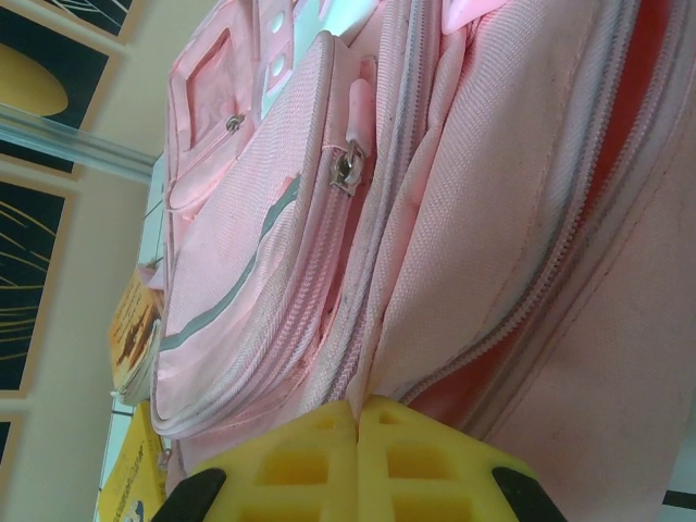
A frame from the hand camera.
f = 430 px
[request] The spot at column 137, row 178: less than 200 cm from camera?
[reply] yes
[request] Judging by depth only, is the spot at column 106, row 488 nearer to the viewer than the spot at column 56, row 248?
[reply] yes
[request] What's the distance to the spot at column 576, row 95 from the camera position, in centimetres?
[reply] Looks like 9.5 cm.
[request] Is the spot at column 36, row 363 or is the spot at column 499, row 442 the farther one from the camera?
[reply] The spot at column 36, row 363 is the more distant one.
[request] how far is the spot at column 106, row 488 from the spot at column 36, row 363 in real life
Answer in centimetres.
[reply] Just about 25.1 cm.
